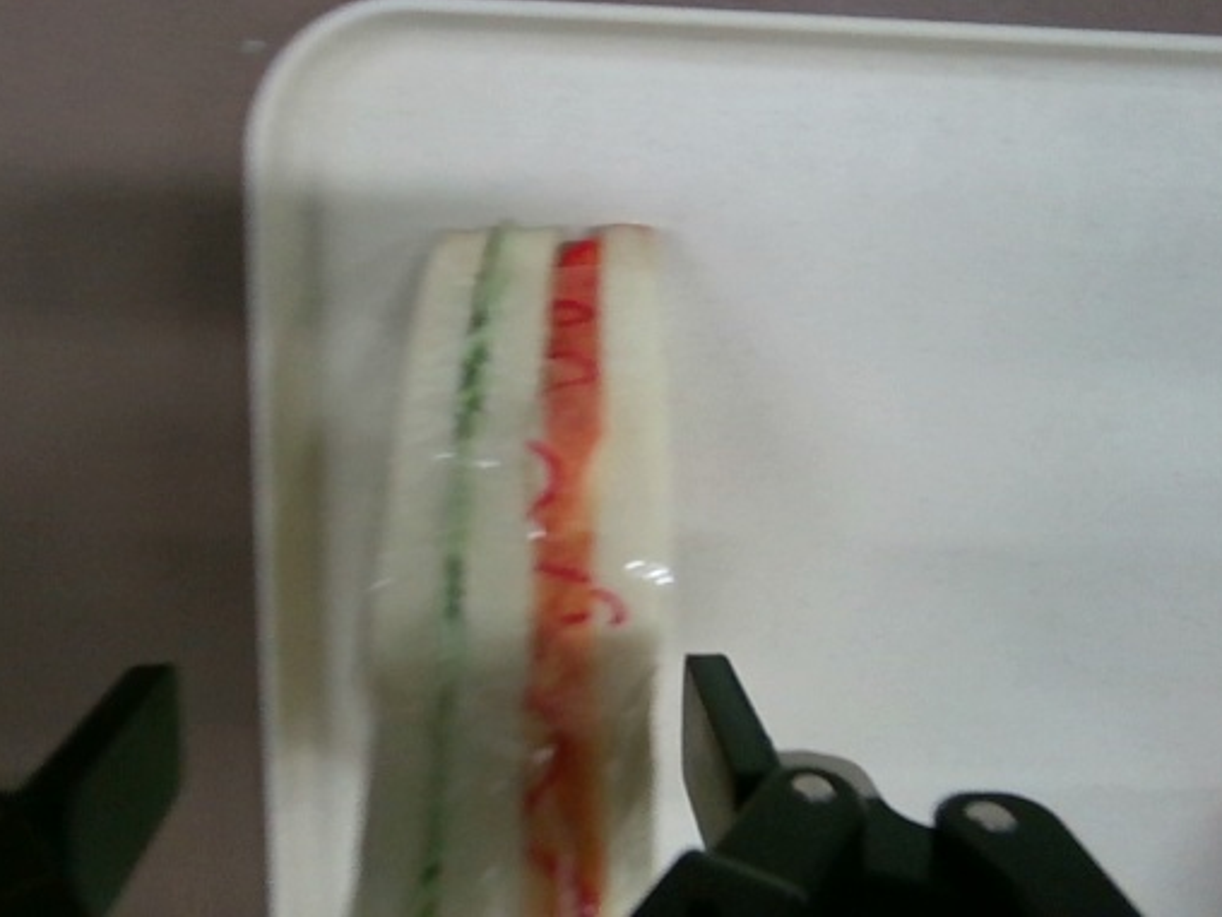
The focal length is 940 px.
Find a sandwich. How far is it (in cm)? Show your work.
Position in the image: (518, 559)
Endpoints: (376, 566), (674, 579)
Size in pixels = √((674 − 376)² + (579 − 566)²) = 298 px
Real size ≈ 4.9 cm
Distance from the camera = focal length × real size / size in pixels = 940 × 4.9 / 298 = 15.5 cm
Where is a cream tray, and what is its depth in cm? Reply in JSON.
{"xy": [948, 367], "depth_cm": 22.0}
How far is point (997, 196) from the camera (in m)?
0.213
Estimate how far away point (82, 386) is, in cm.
21.9
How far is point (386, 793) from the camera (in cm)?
13.9
